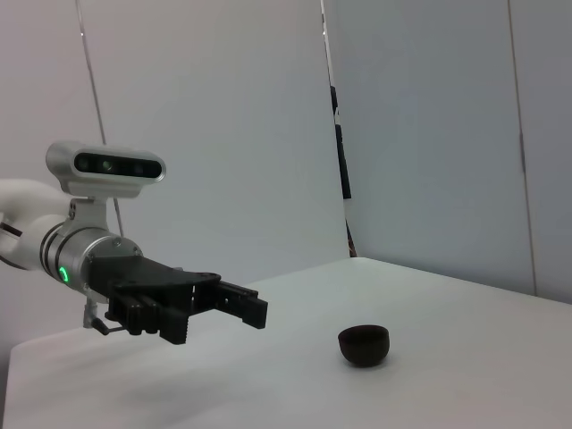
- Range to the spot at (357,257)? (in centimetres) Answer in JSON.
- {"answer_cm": 102}
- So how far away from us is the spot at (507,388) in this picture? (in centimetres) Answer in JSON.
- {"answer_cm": 46}
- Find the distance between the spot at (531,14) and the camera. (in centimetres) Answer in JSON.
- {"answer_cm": 62}
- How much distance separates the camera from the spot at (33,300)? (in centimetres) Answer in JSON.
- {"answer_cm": 78}
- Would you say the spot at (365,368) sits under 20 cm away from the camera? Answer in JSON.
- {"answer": false}
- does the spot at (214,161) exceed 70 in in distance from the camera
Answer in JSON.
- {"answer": false}
